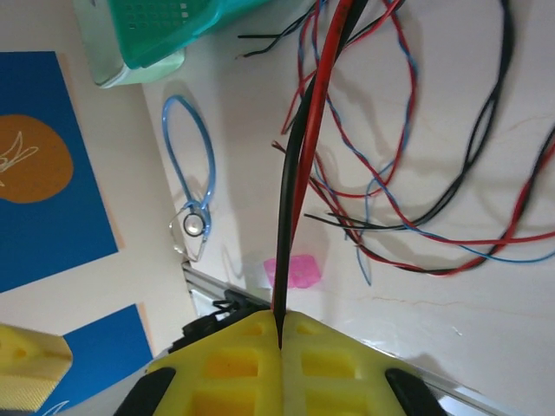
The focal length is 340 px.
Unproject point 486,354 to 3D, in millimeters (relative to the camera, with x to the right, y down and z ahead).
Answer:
(173, 120, 277)

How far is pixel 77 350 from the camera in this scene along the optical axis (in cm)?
69.0

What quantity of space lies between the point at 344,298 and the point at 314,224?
0.094 metres

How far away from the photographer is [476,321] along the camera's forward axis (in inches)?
10.85

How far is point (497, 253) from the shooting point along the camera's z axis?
247mm

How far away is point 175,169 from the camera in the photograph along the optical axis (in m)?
0.664

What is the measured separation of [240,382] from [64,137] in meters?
0.747

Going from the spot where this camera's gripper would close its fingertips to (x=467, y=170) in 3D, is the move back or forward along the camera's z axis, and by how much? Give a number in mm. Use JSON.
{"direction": "forward", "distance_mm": 151}

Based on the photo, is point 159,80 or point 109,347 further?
point 109,347

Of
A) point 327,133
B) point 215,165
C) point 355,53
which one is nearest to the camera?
point 355,53

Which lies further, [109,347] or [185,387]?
[109,347]

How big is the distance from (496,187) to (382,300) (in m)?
0.165

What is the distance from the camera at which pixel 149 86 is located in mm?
665

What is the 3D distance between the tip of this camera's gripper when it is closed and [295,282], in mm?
336

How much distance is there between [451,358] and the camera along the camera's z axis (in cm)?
30.5

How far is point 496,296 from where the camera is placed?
0.845 ft

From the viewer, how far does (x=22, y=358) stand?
15.0 centimetres

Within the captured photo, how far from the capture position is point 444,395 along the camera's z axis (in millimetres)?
320

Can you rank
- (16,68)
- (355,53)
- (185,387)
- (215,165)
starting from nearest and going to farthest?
(185,387) → (355,53) → (215,165) → (16,68)

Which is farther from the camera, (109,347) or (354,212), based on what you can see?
(109,347)

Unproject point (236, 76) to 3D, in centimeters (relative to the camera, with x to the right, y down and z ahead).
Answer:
(-5.0, -16.7, 43.3)

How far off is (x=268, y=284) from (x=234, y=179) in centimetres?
16.9

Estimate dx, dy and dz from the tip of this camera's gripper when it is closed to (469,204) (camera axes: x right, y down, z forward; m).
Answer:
(0.143, -0.037, 0.159)

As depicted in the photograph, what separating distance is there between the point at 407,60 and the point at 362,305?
0.820 ft

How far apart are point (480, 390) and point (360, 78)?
289mm

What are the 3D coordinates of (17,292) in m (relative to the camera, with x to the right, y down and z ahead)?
(-0.480, 0.157, 0.628)

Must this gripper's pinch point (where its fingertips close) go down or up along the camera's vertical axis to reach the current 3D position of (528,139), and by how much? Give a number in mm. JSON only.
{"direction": "up", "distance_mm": 77}
